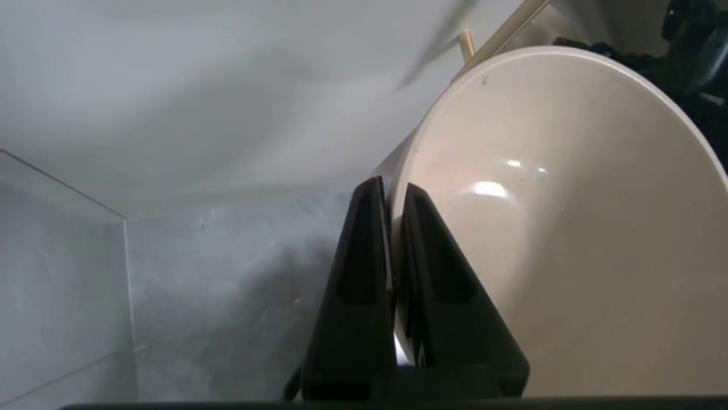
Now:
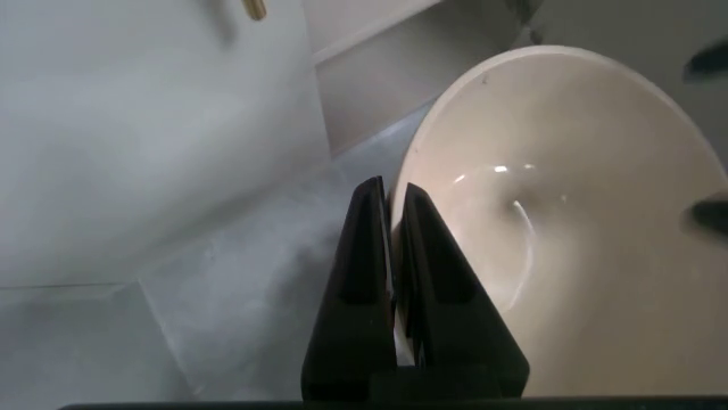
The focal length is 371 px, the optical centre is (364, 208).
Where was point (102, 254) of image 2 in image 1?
[146, 189]
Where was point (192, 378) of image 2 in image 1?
[138, 335]
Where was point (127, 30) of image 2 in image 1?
[367, 59]
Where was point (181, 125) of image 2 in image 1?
[315, 122]
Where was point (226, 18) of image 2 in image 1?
[413, 74]
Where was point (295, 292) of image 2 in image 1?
[268, 286]
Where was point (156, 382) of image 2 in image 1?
[110, 326]
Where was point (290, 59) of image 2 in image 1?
[415, 111]
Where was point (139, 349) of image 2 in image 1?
[106, 288]
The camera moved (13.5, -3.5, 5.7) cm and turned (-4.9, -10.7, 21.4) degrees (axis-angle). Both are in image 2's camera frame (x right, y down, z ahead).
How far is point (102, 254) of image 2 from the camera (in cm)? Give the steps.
Same point in image 1: (146, 189)
Lens distortion: small
Without the rotation = (146, 189) rotated by (4.9, 10.7, -21.4) degrees = (231, 223)
Shift in x = 231 − 102 = 129 px
Pixels from centre = 231 − 364 = -133 px
Depth = (focal length × move right − pixels from centre × move ahead) ÷ shift = (371 × 13.5 − (-133) × 5.7) ÷ 129 = (5008.5 − (-758.1)) ÷ 129 = 5766.6 ÷ 129 = 44.7 cm
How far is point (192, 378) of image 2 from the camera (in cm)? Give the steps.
Same point in image 1: (138, 335)
Lens distortion: small
Without the rotation = (138, 335) rotated by (4.9, 10.7, -21.4) degrees = (276, 346)
Shift in x = 276 − 192 = 84 px
Pixels from centre = 276 − 364 = -88 px
Depth = (focal length × move right − pixels from centre × move ahead) ÷ shift = (371 × 13.5 − (-88) × 5.7) ÷ 84 = (5008.5 − (-501.6)) ÷ 84 = 5510.1 ÷ 84 = 65.6 cm
